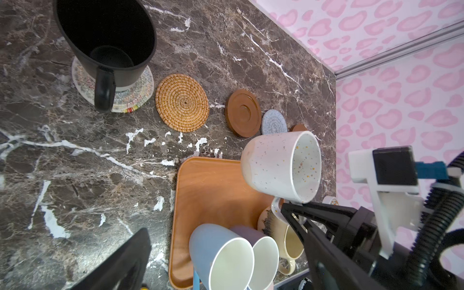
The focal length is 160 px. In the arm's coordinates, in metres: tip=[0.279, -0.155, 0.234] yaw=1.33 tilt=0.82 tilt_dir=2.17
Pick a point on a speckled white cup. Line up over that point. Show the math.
Speckled white cup: pixel (281, 157)
Going straight down, the gripper lands at: (149, 188)
Error right in the image ≈ 0.115 m
Error up in the image ≈ 0.047 m
Image right, in the arm's axes = (cos(yaw), sin(yaw)) = (cos(1.33), sin(1.33)) = (0.238, 0.971)
Image up, in the arm's axes = (-sin(yaw), cos(yaw)) = (-0.971, 0.238)
Move = error right · image right + error up · image up = 0.115 · (0.238, 0.971) + 0.047 · (-0.971, 0.238) = (-0.018, 0.123) m
Goal = tip + move = (0.279, -0.155) + (-0.018, 0.123) = (0.261, -0.032) m
Length of the move = √((-0.018)² + 0.123²) = 0.124 m
Lined up before moving (within 0.02 m)? 0.124 ≥ 0.02, so no
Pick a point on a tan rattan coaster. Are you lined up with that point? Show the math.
Tan rattan coaster: pixel (181, 99)
Going straight down, the gripper lands at: (149, 188)
Error right in the image ≈ 0.046 m
Error up in the image ≈ 0.155 m
Image right, in the arm's axes = (cos(yaw), sin(yaw)) = (cos(1.33), sin(1.33)) = (0.238, 0.971)
Image up, in the arm's axes = (-sin(yaw), cos(yaw)) = (-0.971, 0.238)
Move = error right · image right + error up · image up = 0.046 · (0.238, 0.971) + 0.155 · (-0.971, 0.238) = (-0.140, 0.082) m
Goal = tip + move = (0.279, -0.155) + (-0.140, 0.082) = (0.139, -0.073) m
Length of the move = √((-0.140)² + 0.082²) = 0.162 m
Lined up (within 0.02 m)? 0.162 ≥ 0.02, so no
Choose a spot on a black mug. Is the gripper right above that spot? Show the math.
Black mug: pixel (108, 31)
Going straight down, the gripper lands at: (149, 188)
Error right in the image ≈ -0.069 m
Error up in the image ≈ 0.210 m
Image right, in the arm's axes = (cos(yaw), sin(yaw)) = (cos(1.33), sin(1.33)) = (0.238, 0.971)
Image up, in the arm's axes = (-sin(yaw), cos(yaw)) = (-0.971, 0.238)
Move = error right · image right + error up · image up = -0.069 · (0.238, 0.971) + 0.210 · (-0.971, 0.238) = (-0.220, -0.017) m
Goal = tip + move = (0.279, -0.155) + (-0.220, -0.017) = (0.059, -0.172) m
Length of the move = √((-0.220)² + (-0.017)²) = 0.221 m
Lined up (within 0.02 m)? 0.221 ≥ 0.02, so no
